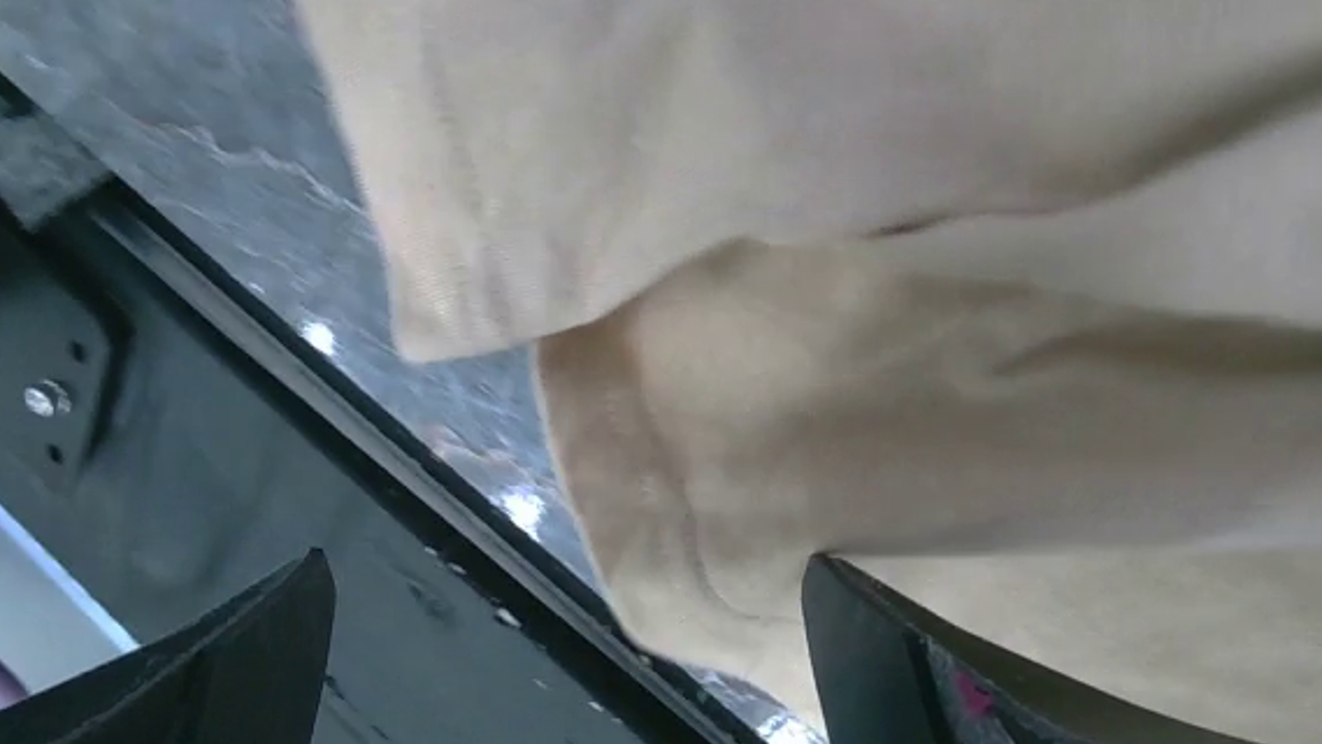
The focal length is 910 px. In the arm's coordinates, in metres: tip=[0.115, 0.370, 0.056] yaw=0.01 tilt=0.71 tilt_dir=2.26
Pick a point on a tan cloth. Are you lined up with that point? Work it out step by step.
Tan cloth: at (874, 203)
Going straight down, the gripper lands at: (675, 486)
Error right in the image ≈ 0.035 m
Error up in the image ≈ 0.058 m
Image right, in the arm's axes = (cos(yaw), sin(yaw)) = (cos(0.01), sin(0.01)) = (1.000, 0.010)
Image up, in the arm's axes = (-sin(yaw), cos(yaw)) = (-0.010, 1.000)
Move = error right × image right + error up × image up = 0.035 × (1.000, 0.010) + 0.058 × (-0.010, 1.000) = (0.034, 0.058) m
New position = tip + move = (0.115, 0.370) + (0.034, 0.058) = (0.149, 0.428) m
Distance to move = √(0.034² + 0.058²) = 0.067 m
Lined up (within 0.02 m)? 0.067 ≥ 0.02, so no
